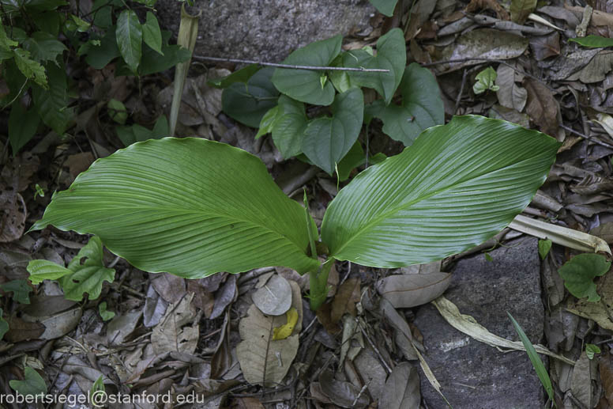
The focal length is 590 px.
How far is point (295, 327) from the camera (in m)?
0.58
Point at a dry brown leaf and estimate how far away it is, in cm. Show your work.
Pixel: (483, 47)
Edge pixels: (442, 54), (527, 39)
Span in the image = √((527 − 442)² + (54 − 39)²) = 86 px
Real span ≈ 9.8 cm
Distance = focal length × real span ÷ span in the image = 590 × 9.8 ÷ 86 = 67.2 cm
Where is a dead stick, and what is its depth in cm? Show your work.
Pixel: (287, 65)
Edge pixels: (193, 57), (389, 71)
Span in the image = √((389 − 193)² + (71 − 57)²) = 196 px
Real span ≈ 20.7 cm
Distance = focal length × real span ÷ span in the image = 590 × 20.7 ÷ 196 = 62.3 cm
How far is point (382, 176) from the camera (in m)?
0.50
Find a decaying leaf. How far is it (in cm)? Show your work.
Pixel: (481, 331)
Edge pixels: (432, 302), (573, 364)
Span in the image = √((573 − 432)² + (364 − 302)²) = 154 px
Real span ≈ 14.5 cm
Distance = focal length × real span ÷ span in the image = 590 × 14.5 ÷ 154 = 55.6 cm
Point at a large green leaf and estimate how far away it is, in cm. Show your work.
Pixel: (186, 209)
Edge pixels: (55, 195), (316, 230)
Span in the image = √((316 − 55)² + (230 − 195)²) = 263 px
Real span ≈ 21.1 cm
Distance = focal length × real span ÷ span in the image = 590 × 21.1 ÷ 263 = 47.3 cm
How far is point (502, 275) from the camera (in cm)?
57.3
